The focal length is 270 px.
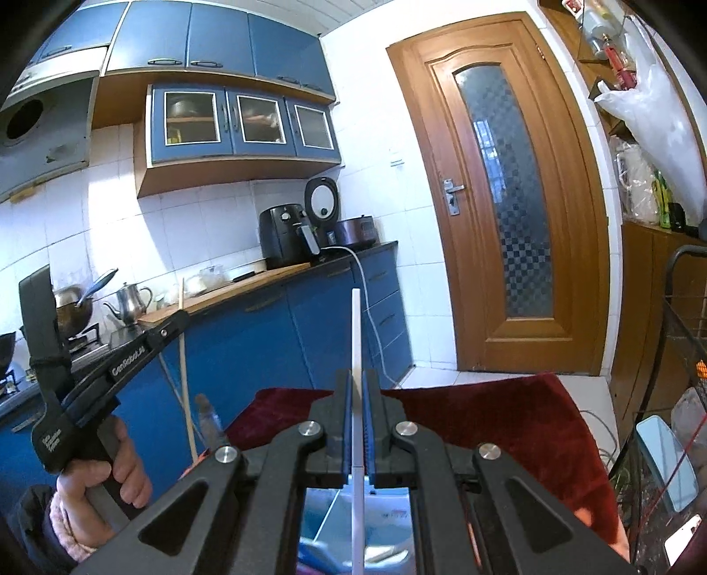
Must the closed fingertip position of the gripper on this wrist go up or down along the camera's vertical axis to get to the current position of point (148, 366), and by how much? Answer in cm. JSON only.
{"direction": "down", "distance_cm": 11.8}

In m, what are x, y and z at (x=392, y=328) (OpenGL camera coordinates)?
(0.204, -0.119, -1.459)

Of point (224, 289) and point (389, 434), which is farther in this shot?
point (224, 289)

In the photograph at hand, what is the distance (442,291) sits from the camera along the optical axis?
4.629 feet

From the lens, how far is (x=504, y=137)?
3.026 feet

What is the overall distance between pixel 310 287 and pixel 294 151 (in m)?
0.73

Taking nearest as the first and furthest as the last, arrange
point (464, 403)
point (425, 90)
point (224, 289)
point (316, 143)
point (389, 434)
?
point (389, 434)
point (464, 403)
point (224, 289)
point (425, 90)
point (316, 143)

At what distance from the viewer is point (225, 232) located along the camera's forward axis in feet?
3.99

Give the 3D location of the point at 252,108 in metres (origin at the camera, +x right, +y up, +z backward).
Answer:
(-0.479, 0.937, -0.959)

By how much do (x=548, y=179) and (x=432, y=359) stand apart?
120.3 centimetres

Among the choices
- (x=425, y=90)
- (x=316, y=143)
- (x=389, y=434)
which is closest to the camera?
(x=389, y=434)

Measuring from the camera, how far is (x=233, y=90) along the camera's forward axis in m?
0.85

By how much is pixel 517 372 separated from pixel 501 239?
0.70 m

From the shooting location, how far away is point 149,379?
53.5 centimetres

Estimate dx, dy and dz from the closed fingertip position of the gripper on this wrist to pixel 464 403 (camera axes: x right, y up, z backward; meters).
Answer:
(0.168, -0.112, -0.247)

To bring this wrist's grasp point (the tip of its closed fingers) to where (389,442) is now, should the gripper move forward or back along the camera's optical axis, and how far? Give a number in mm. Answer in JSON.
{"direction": "back", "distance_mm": 54}

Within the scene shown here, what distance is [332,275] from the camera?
1.10 metres

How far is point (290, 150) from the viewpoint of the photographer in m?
1.15

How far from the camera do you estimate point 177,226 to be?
40.11 inches

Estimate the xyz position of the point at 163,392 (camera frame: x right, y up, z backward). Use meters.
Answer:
(-0.507, -0.229, -0.564)

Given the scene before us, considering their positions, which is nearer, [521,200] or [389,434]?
[389,434]

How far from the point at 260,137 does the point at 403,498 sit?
4.373ft

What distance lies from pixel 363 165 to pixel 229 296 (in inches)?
43.94

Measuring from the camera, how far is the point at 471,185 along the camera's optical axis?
43.41 inches

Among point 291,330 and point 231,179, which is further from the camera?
point 231,179

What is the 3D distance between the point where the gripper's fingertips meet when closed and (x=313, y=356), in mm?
904

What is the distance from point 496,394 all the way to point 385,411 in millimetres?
366
